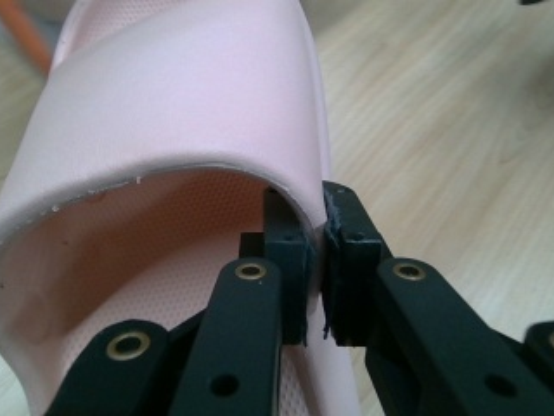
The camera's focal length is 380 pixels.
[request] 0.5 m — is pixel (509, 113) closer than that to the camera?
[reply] Yes
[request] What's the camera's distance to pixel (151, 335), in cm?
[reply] About 6.0 cm
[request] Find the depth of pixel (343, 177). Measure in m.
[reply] About 0.249 m
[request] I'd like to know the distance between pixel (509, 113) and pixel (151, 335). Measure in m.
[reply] About 0.337 m
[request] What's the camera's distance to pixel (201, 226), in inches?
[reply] About 5.8 in
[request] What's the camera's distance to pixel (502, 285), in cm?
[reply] About 24.7 cm
